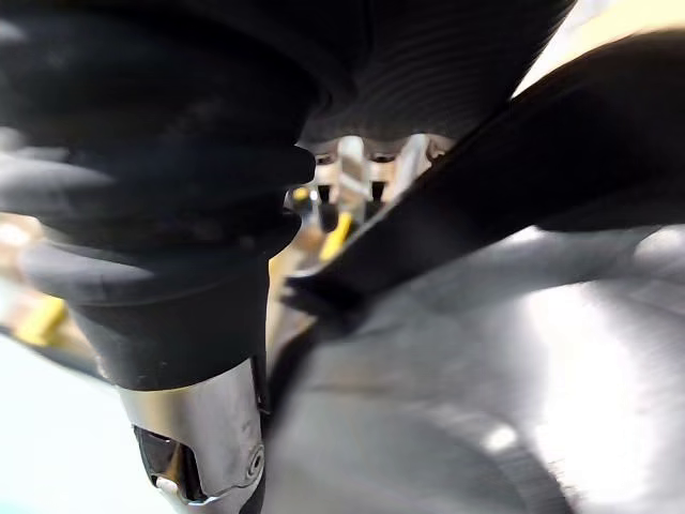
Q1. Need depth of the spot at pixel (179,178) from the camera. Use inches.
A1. 1.7 in.

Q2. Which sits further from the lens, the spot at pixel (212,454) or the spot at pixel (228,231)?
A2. The spot at pixel (212,454).

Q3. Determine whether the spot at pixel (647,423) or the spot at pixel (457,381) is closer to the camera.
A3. The spot at pixel (647,423).

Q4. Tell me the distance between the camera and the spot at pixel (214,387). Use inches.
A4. 2.7 in.

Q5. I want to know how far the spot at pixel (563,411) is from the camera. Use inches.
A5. 3.0 in.

